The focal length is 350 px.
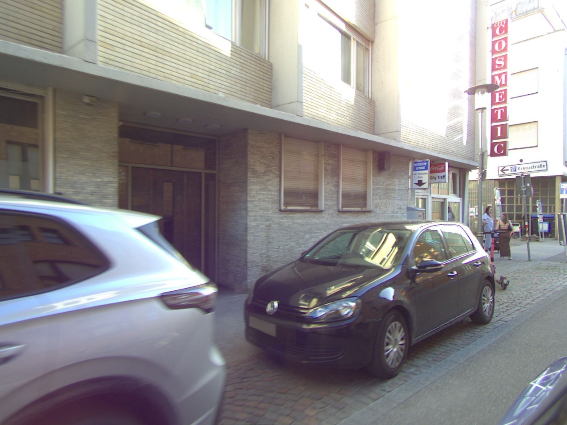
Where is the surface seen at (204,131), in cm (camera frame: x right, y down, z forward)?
(-157, -155, 691)

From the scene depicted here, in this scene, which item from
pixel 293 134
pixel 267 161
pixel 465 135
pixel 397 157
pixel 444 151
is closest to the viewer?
pixel 267 161

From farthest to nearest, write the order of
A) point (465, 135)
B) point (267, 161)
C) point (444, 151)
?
point (465, 135) → point (444, 151) → point (267, 161)

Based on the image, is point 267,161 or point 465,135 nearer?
point 267,161

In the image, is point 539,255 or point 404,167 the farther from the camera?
point 539,255

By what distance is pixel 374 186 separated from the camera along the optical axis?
932 cm

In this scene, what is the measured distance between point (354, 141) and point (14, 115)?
6597 millimetres

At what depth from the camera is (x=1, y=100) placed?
171 inches

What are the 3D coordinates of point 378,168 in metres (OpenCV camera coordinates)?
(2.49, -1.11, 9.41)

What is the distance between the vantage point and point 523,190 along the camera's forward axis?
23702mm

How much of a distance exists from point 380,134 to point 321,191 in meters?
2.37

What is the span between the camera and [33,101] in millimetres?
4617

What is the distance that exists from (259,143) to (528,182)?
23.2 metres

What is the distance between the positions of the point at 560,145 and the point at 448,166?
1343cm

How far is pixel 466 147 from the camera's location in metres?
13.0

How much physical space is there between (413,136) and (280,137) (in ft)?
15.8

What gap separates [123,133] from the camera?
26.8 feet

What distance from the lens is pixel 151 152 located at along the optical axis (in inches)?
378

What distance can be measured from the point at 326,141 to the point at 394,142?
1857 millimetres

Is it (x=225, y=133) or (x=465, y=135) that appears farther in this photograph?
(x=465, y=135)

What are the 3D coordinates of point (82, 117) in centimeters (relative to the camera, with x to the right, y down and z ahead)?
(-276, -126, 464)

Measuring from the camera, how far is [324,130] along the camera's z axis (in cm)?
729

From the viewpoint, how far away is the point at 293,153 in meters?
7.61
